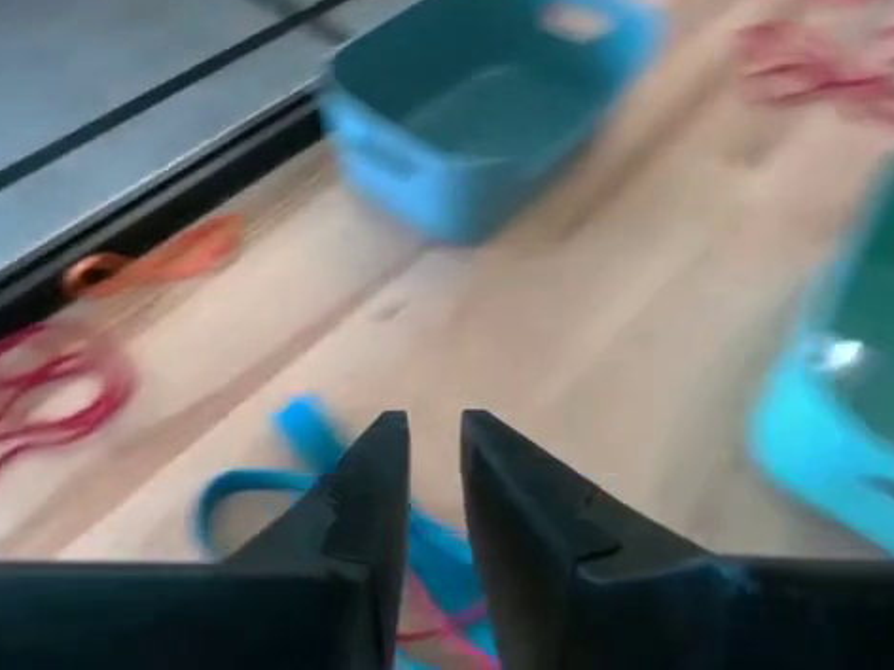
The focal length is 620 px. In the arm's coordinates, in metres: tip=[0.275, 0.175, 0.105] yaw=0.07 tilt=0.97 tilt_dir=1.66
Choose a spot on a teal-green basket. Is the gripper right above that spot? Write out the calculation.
Teal-green basket: at (893, 368)
Where the gripper would land: (427, 592)
Gap right in the picture: about 0.192 m
Gap up in the picture: about 0.085 m
Picture right, in the arm's axes = (cos(yaw), sin(yaw)) = (cos(0.07), sin(0.07)) = (0.998, 0.070)
Picture up, in the arm's axes = (-sin(yaw), cos(yaw)) = (-0.070, 0.998)
Move = gap right * picture right + gap up * picture up = 0.192 * (0.998, 0.070) + 0.085 * (-0.070, 0.998) = (0.186, 0.098) m
New position = tip + move = (0.275, 0.175) + (0.186, 0.098) = (0.461, 0.273) m
Distance to move = sqrt(0.186^2 + 0.098^2) = 0.210 m
Lined up (within 0.02 m)? 0.210 >= 0.02, so no
